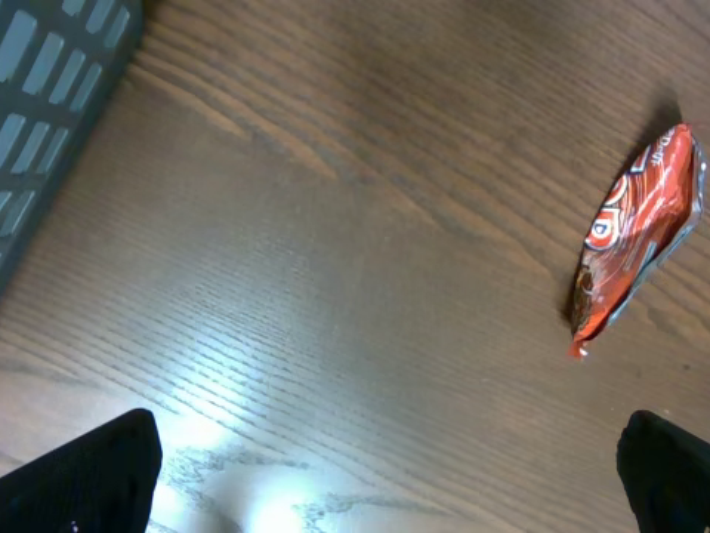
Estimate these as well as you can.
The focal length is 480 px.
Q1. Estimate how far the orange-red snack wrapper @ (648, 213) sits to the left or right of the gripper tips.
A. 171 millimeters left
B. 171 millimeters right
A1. B

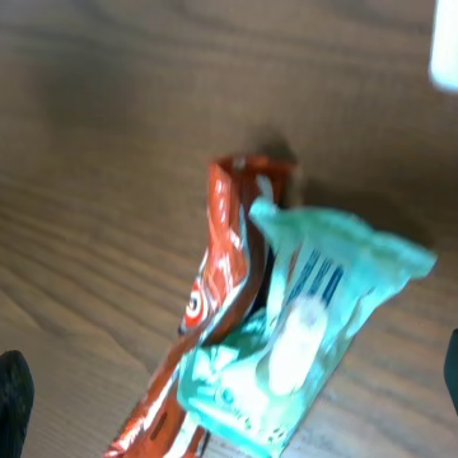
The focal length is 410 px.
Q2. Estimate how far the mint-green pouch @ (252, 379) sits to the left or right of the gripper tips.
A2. 11 millimeters right

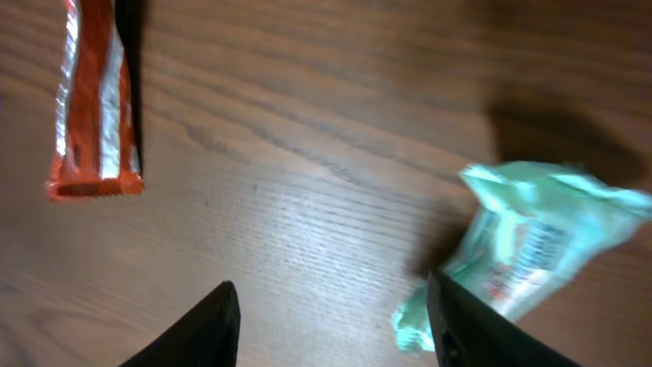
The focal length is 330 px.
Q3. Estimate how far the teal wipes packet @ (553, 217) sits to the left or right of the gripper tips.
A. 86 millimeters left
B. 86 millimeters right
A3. B

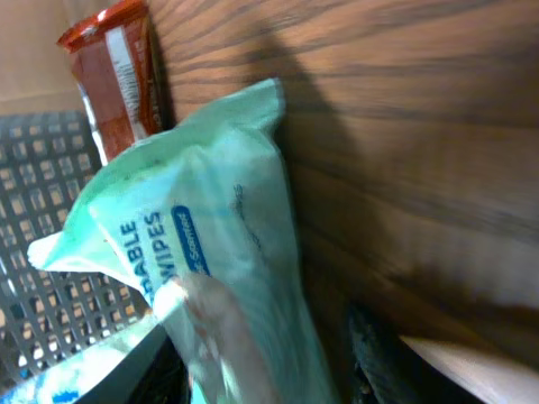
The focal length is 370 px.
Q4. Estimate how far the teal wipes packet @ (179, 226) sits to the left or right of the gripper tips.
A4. 20 millimeters left

